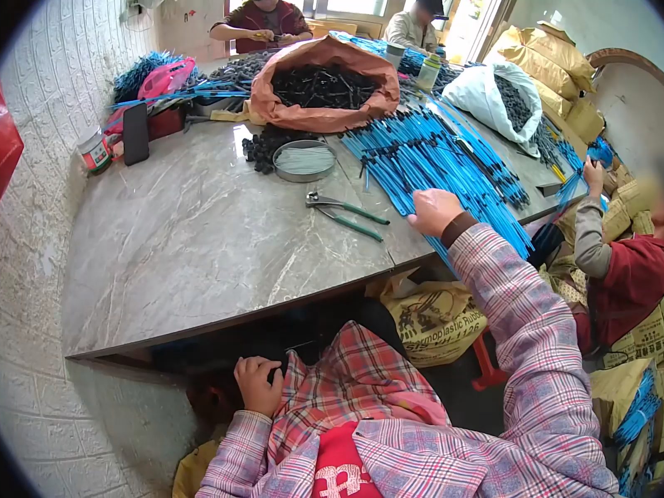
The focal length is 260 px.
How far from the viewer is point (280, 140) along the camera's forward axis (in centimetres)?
54.4

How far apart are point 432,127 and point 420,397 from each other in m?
0.625

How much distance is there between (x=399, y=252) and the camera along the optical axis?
0.448 metres

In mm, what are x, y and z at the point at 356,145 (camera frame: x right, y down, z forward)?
(55, -248, 570)

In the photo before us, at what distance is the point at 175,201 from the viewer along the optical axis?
0.449 metres

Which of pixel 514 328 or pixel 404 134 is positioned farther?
pixel 404 134

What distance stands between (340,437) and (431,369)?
96.9 cm

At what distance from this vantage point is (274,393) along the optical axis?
41.6cm

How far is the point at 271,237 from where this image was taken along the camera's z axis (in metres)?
0.431

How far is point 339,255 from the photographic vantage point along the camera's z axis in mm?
431

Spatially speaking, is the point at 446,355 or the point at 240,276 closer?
the point at 240,276

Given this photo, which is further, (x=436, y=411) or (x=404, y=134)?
(x=404, y=134)

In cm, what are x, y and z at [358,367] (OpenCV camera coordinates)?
(5.3, 25.0, 49.5)

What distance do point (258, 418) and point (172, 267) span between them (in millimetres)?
301

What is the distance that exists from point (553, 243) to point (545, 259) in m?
0.097

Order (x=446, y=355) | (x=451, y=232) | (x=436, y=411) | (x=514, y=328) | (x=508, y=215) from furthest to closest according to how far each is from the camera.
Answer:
(x=446, y=355) > (x=508, y=215) > (x=436, y=411) > (x=451, y=232) > (x=514, y=328)

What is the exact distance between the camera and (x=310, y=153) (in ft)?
1.749

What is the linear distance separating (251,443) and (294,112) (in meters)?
0.675

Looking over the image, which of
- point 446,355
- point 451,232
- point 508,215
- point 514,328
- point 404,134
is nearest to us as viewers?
point 514,328

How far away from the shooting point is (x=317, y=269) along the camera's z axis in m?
0.413

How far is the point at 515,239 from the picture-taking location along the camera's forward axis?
0.464m

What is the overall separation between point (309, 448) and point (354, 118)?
66.2cm

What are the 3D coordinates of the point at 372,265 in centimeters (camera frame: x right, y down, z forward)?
(6.9, 2.9, 42.8)
